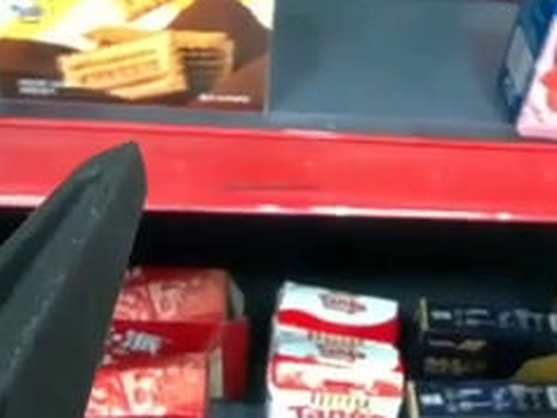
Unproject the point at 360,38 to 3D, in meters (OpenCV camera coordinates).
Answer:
(0.047, -0.097, 0.431)

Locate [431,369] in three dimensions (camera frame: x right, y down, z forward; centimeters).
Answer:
(14.3, 15.0, 70.9)

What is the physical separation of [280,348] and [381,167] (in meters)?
0.27

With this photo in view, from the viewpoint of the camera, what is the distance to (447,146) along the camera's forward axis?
1.224 feet

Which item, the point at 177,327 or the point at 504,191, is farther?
the point at 177,327

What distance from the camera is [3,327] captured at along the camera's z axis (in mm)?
88

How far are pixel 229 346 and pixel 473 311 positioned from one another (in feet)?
0.74

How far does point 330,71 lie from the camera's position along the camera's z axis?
404 mm

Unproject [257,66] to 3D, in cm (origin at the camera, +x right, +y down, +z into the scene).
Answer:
(-0.9, -6.5, 35.5)

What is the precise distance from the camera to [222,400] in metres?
0.73

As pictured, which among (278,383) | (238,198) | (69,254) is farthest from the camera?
(278,383)

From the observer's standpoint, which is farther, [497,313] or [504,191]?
[497,313]

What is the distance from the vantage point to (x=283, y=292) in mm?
654

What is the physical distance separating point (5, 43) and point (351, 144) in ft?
0.52

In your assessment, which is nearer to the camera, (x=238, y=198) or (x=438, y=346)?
(x=238, y=198)

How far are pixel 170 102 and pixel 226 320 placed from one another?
0.33 m

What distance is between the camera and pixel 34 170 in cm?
37.4

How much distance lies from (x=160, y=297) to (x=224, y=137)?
31.2cm

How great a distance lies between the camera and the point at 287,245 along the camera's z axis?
0.81 m

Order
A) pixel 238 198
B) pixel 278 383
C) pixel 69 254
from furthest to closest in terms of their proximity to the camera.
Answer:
1. pixel 278 383
2. pixel 238 198
3. pixel 69 254

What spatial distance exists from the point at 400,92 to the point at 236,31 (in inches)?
3.89

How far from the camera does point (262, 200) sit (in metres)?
0.39

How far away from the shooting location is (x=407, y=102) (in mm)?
387
